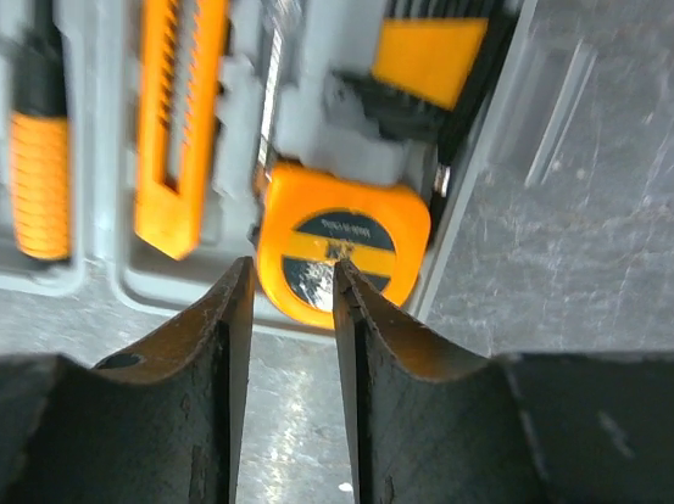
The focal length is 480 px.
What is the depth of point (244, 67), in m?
0.154
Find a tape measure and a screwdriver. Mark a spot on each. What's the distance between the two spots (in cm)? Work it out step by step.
Tape measure: at (323, 218), depth ≈ 16.5 cm
Screwdriver: at (39, 117), depth ≈ 15.8 cm
Gap in the image plane ≈ 10.1 cm
Depth gap = 16.5 − 15.8 = 0.7 cm
Distance = √(gap in the image plane² + depth gap²) = √(10.1² + 0.7²) = 10.1 cm
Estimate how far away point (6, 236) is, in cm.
19.0
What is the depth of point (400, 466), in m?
0.069
